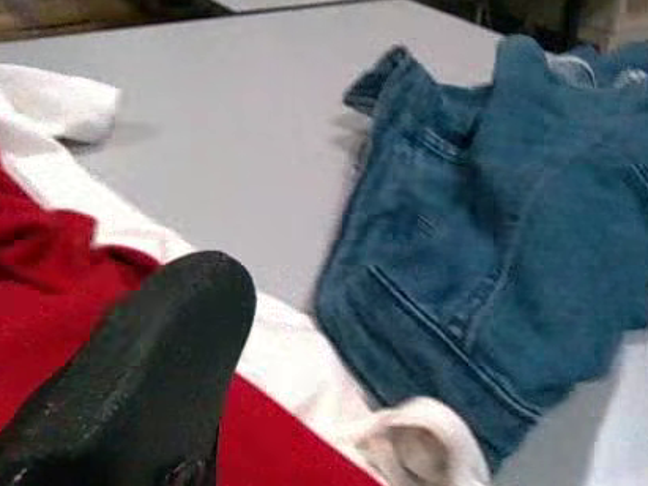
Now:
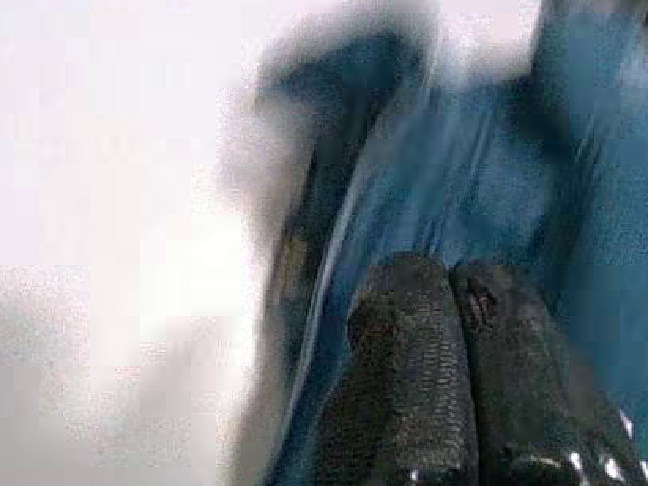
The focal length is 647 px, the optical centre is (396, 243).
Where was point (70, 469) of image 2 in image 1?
[280, 222]
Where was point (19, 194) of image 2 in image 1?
[245, 161]
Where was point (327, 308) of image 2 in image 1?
[368, 158]
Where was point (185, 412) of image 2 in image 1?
[320, 209]
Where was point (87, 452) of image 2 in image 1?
[285, 219]
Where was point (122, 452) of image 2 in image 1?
[298, 218]
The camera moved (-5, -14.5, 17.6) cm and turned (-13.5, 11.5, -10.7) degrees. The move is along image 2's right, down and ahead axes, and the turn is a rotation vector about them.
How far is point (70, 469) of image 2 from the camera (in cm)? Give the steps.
In image 1: (280, 222)
Lens distortion: small
With the camera's turn undone = (280, 222) rotated by (13.5, -11.5, 10.7) degrees = (153, 23)
Parallax in y = 23 - 469 = -446 px
Pixels from centre = 23 - 243 = -220 px
Depth = (focal length · move down - pixels from centre · move ahead) / parallax = (647 · (-14.5) - (-220) · 17.6) / (-446) = (-9381.5 - (-3872)) / (-446) = -5509.5 / (-446) = 12.4 cm
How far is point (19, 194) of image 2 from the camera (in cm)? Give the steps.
In image 1: (245, 161)
Lens distortion: small
With the camera's turn undone = (245, 161) rotated by (13.5, -11.5, 10.7) degrees = (120, -58)
Parallax in y = -58 - 194 = -252 px
Pixels from centre = -58 - 243 = -301 px
Depth = (focal length · move down - pixels from centre · move ahead) / parallax = (647 · (-14.5) - (-301) · 17.6) / (-252) = (-9381.5 - (-5297.6)) / (-252) = -4083.9 / (-252) = 16.2 cm
